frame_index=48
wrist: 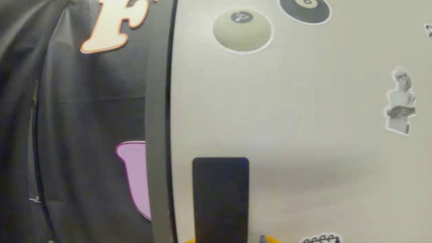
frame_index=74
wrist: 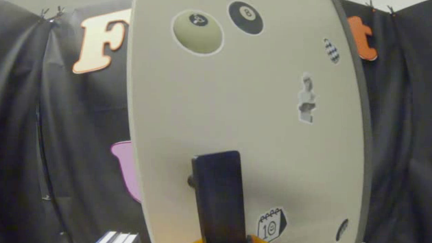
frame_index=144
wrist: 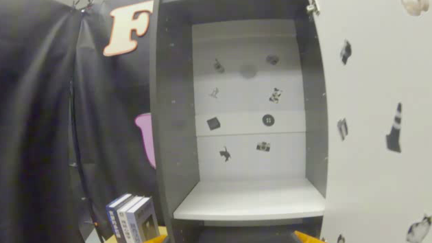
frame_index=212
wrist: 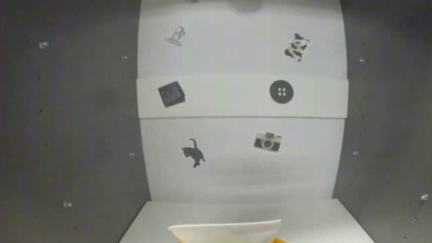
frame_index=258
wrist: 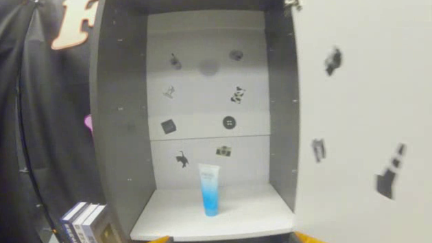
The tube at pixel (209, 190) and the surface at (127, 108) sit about 0.265 m from each other.
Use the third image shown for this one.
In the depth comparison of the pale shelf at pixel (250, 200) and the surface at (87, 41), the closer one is the pale shelf at pixel (250, 200).
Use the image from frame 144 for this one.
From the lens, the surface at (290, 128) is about 0.657 m away.
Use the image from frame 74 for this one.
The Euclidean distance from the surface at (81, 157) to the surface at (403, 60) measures 1.672 m.
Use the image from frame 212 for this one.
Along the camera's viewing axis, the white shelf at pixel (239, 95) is 0.337 m out.
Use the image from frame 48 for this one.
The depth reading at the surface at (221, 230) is 0.114 m.
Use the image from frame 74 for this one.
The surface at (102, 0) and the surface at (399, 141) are 1.660 m apart.
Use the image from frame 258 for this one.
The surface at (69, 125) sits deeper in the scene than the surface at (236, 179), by 0.128 m.
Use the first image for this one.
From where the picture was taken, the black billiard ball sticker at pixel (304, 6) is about 0.153 m away.
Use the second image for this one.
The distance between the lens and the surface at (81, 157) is 0.757 m.
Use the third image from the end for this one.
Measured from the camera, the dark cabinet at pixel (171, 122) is 0.511 m away.
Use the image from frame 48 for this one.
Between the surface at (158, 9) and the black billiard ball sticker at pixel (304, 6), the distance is 0.120 m.
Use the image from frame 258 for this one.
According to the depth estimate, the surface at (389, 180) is 0.159 m from the camera.
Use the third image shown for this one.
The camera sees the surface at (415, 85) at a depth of 0.147 m.
